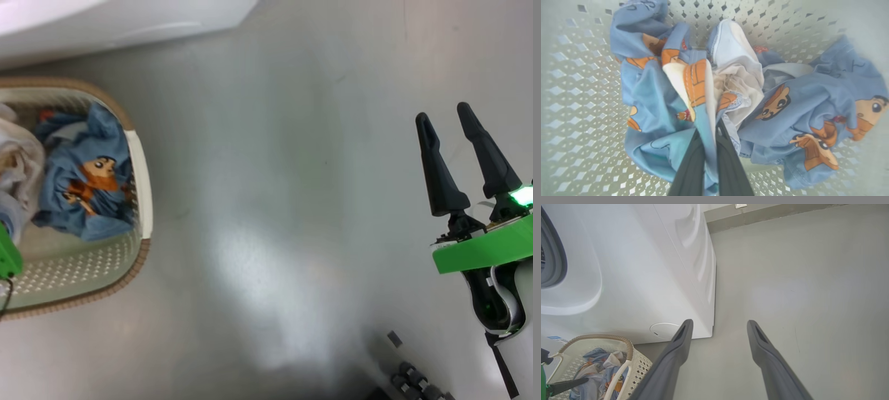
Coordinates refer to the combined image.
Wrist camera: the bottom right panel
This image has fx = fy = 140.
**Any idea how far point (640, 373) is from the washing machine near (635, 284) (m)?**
Somewhere around 0.211 m.

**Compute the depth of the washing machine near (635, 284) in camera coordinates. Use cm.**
It's 23.2 cm away.

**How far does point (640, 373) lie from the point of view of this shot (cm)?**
It's 31.3 cm away.

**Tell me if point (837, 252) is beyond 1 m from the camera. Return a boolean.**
False

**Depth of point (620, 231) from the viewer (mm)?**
Around 163 mm.

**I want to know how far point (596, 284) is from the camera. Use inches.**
About 9.8 in.

